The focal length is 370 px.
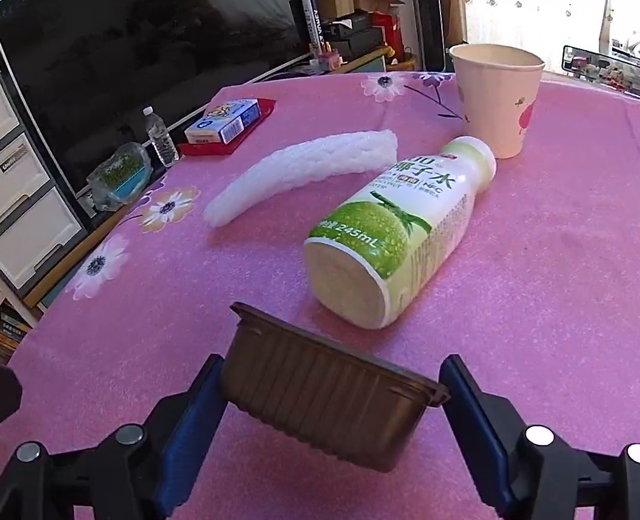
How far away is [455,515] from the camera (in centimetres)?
11.5

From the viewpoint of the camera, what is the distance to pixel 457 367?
101 millimetres

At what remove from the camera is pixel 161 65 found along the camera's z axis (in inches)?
49.33

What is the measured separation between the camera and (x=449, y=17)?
2.006 meters

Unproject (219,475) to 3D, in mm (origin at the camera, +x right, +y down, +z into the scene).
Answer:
(-48, 100, 148)

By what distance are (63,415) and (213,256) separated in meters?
0.156

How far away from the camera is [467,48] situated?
0.839 feet

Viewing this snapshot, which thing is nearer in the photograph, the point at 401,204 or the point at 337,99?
the point at 401,204

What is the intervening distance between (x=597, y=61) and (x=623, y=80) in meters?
0.217

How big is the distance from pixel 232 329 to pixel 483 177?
0.591 feet

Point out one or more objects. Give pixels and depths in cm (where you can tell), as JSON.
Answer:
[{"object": "upright paper cup", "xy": [497, 103], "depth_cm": 23.5}, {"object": "white foam net sleeve", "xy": [301, 169]}, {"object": "brown ribbed plastic tray", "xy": [331, 411], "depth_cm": 9.0}, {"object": "green-and-white drink bottle", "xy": [397, 230], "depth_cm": 15.8}, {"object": "pink tablecloth", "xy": [579, 260], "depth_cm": 18.6}]

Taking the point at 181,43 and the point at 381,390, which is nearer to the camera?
the point at 381,390

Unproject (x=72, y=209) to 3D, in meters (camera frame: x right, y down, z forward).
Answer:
(-0.801, -0.166, 0.999)

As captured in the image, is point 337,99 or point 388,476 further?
point 337,99

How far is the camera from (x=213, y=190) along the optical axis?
32.2cm

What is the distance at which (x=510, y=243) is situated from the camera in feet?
0.679

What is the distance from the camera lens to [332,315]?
201 mm

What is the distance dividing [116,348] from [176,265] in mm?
76
